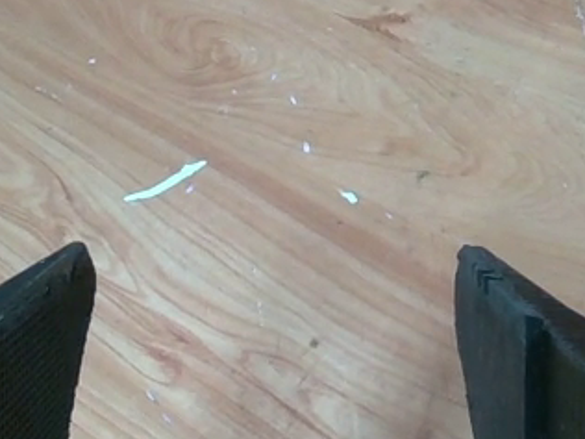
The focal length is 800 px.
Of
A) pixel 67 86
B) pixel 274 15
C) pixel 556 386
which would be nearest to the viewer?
pixel 556 386

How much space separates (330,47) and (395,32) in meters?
0.025

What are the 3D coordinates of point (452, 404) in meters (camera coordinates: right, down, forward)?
(0.047, 0.054, 0.237)

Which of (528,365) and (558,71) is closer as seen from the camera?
(528,365)

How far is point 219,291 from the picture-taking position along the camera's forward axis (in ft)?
0.899

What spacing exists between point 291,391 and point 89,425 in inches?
2.79

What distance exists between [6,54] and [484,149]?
0.216m

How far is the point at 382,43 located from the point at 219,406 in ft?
0.461

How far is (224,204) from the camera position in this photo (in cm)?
28.6

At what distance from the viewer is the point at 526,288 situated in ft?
0.400

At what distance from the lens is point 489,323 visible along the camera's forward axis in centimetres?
12.6

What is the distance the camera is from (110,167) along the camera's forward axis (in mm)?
309

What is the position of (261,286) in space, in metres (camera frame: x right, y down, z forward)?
(-0.010, 0.022, 0.270)

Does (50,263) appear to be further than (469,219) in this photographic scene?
No

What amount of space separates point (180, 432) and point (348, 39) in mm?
151

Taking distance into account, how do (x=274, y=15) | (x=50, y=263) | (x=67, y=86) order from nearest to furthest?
(x=50, y=263) < (x=274, y=15) < (x=67, y=86)

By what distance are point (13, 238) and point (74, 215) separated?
0.089 feet

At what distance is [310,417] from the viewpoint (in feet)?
0.816

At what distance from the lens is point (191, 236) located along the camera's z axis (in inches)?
11.25

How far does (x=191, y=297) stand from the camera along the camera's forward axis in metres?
0.277

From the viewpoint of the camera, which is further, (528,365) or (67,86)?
(67,86)

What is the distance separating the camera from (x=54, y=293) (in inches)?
5.03

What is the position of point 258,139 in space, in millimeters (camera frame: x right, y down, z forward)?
(-12, -30, 292)
